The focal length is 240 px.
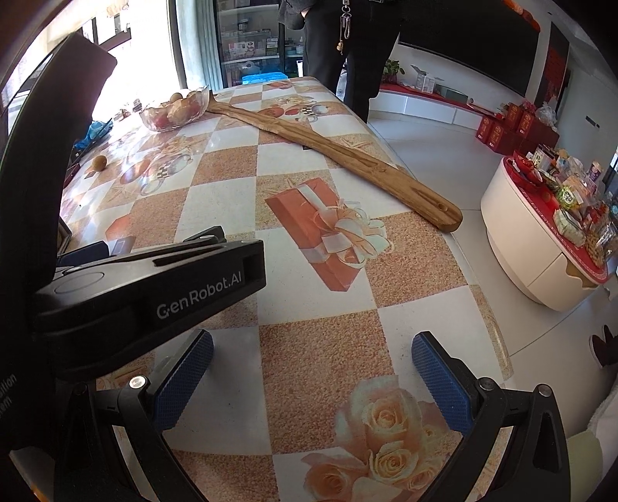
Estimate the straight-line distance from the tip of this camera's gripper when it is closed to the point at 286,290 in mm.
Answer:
26

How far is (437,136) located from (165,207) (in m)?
2.05

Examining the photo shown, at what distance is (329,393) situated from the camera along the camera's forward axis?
0.10m

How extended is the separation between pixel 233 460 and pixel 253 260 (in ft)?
0.30

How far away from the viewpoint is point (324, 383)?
0.10 meters

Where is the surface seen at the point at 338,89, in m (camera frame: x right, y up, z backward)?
(0.183, 1.162, -1.271)

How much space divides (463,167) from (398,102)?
781mm

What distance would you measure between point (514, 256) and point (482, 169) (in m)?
1.01

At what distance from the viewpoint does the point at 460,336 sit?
108mm

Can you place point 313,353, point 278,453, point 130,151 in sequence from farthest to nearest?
point 130,151, point 313,353, point 278,453

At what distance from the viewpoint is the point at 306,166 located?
20.2cm

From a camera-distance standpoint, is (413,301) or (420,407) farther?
(413,301)

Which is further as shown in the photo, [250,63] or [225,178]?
[250,63]

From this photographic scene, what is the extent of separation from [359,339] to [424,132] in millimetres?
2016

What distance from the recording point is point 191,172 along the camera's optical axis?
0.20 meters

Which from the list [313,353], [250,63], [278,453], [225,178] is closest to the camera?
[278,453]

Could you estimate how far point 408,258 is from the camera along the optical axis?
0.462 feet

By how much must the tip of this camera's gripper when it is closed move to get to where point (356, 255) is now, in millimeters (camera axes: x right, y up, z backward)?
(26, 42, -15)

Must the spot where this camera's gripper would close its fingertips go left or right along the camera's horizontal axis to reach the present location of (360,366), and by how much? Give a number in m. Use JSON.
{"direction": "right", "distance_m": 0.022}

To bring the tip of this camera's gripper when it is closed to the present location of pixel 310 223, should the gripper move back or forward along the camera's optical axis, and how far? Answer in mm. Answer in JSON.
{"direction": "forward", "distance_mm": 30}

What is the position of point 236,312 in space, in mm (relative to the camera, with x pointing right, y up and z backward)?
(-40, -26, -122)

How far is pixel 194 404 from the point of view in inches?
3.61

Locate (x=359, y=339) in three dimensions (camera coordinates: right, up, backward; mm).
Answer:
(24, -38, -114)

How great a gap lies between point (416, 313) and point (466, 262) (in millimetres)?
60

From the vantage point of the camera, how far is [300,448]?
8.2cm

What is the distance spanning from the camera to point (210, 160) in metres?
0.21
